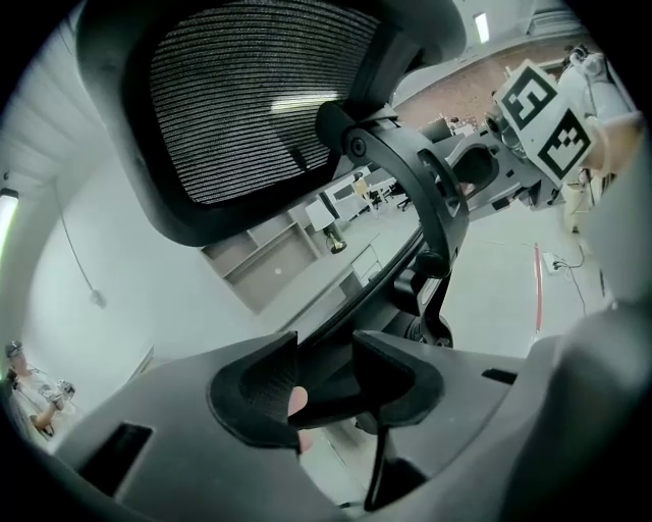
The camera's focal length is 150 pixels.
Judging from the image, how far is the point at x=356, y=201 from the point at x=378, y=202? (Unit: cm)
77.8 cm
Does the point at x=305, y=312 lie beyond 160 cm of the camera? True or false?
False
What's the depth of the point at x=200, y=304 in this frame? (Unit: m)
0.786 m
